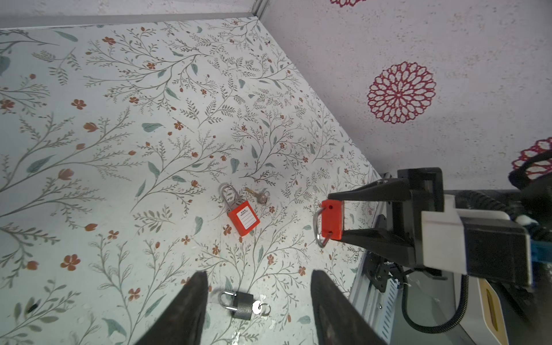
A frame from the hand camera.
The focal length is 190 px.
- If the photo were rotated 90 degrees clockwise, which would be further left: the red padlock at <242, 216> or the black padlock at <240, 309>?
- The black padlock
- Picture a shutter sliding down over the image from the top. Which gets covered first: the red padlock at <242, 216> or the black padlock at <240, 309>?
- The red padlock
